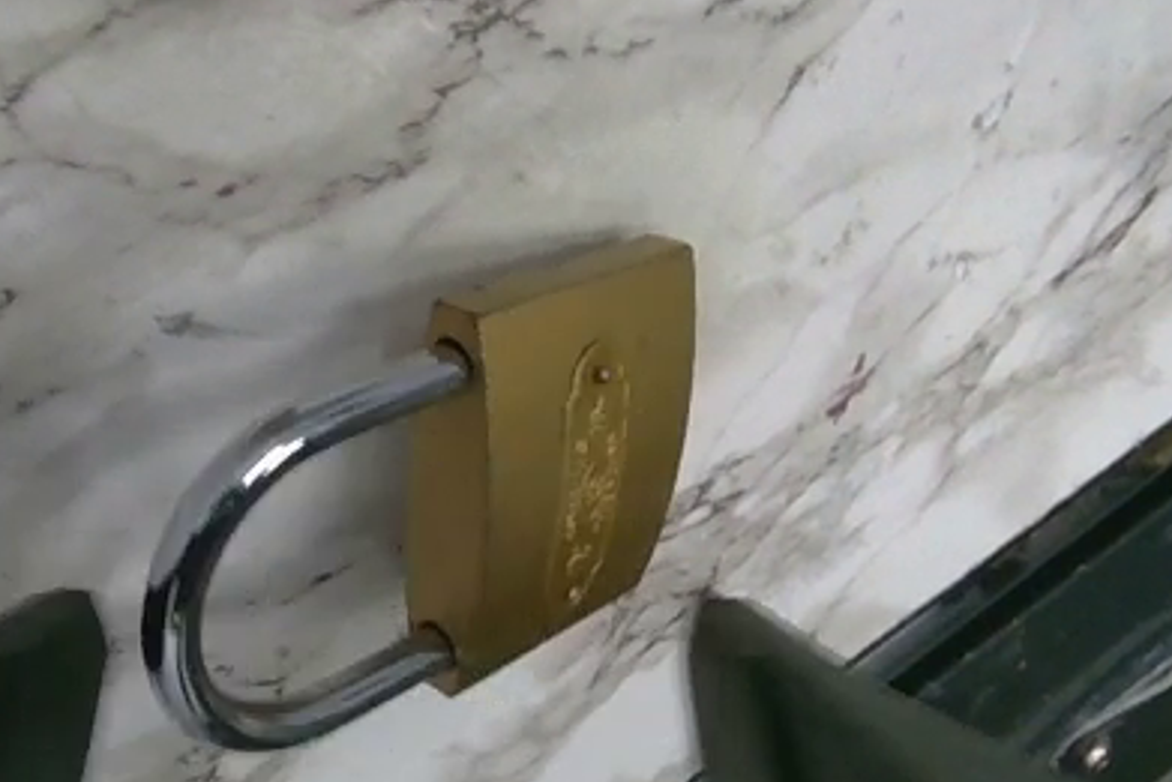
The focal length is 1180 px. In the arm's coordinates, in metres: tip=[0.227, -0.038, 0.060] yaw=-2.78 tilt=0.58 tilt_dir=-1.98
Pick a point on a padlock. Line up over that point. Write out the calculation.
Padlock: pixel (547, 385)
Where the gripper would land: (277, 465)
Error right in the picture ~ 0.034 m
Error up in the picture ~ 0.018 m
Picture right, in the arm's axes = (cos(yaw), sin(yaw)) = (cos(-2.78), sin(-2.78)) = (-0.935, -0.354)
Picture up, in the arm's axes = (-sin(yaw), cos(yaw)) = (0.354, -0.935)
Move = error right * picture right + error up * picture up = 0.034 * (-0.935, -0.354) + 0.018 * (0.354, -0.935) = (-0.025, -0.029) m
New position = tip + move = (0.227, -0.038) + (-0.025, -0.029) = (0.202, -0.067) m
Length of the move = sqrt((-0.025)**2 + (-0.029)**2) = 0.038 m
Already lined up (within 0.02 m)? 0.038 >= 0.02, so no
